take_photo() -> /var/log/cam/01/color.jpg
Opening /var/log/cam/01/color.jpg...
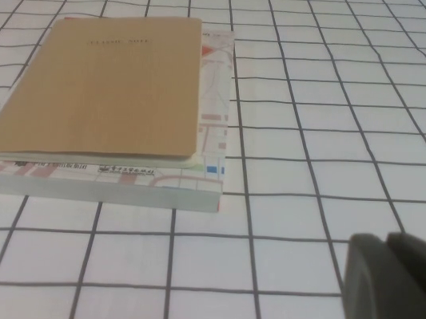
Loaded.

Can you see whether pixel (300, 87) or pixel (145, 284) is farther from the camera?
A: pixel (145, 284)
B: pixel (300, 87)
B
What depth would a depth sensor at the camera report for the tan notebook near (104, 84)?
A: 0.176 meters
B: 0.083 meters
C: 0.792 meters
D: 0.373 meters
D
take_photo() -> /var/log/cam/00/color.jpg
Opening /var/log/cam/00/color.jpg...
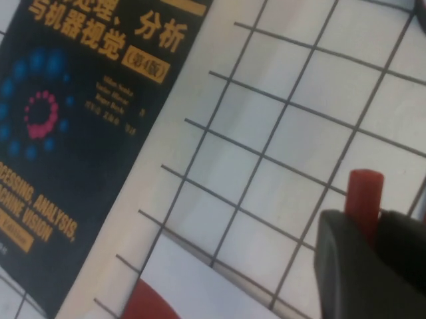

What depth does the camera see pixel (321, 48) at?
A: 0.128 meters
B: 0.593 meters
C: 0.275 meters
C
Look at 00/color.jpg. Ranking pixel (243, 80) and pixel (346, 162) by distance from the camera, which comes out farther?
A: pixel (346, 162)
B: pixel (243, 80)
B
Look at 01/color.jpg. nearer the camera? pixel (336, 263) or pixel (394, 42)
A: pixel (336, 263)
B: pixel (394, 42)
A
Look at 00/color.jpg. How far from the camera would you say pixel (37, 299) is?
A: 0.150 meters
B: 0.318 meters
B
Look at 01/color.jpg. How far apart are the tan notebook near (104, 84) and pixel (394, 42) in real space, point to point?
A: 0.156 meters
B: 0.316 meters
B
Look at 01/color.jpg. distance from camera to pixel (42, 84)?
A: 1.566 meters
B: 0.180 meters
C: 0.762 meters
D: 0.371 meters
D
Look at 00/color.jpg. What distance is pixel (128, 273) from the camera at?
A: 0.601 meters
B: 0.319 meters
B
